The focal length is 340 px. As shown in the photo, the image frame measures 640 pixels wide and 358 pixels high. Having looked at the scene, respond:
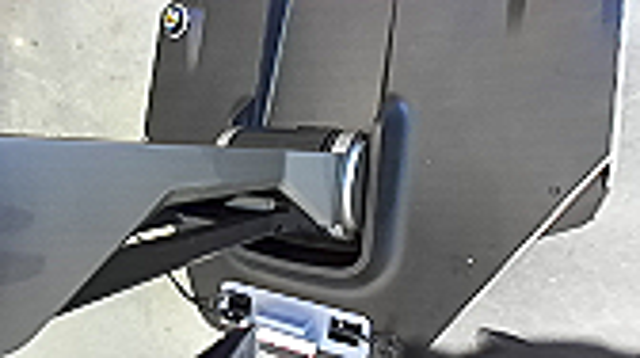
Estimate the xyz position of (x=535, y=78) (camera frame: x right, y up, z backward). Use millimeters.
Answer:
(224, 105, -357)

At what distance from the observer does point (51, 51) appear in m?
1.138

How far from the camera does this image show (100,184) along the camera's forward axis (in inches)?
5.28

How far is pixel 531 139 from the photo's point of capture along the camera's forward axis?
353 millimetres

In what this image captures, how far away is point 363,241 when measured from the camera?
1.229 feet

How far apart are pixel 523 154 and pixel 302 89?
299 millimetres

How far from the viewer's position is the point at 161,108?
58.0cm

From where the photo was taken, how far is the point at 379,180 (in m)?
0.374

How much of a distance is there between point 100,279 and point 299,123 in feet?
1.235

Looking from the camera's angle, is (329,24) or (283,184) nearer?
(283,184)

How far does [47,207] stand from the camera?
0.393ft

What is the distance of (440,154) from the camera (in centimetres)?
38.1

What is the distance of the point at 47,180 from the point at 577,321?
0.734 metres

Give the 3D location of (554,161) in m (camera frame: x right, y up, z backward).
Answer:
(0.234, 0.017, -0.342)

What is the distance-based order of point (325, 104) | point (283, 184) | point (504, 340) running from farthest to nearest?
point (325, 104) → point (283, 184) → point (504, 340)

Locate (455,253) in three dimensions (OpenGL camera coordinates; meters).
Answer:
(0.145, -0.079, -0.366)

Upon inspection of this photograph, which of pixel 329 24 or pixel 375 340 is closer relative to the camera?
pixel 375 340

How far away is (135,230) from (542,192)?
1.174ft

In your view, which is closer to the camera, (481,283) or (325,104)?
(481,283)

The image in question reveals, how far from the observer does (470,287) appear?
358 millimetres

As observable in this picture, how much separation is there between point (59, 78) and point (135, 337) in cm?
88.3

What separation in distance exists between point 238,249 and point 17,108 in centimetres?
133.2

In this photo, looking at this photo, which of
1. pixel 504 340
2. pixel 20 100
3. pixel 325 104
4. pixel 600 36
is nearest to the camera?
pixel 504 340
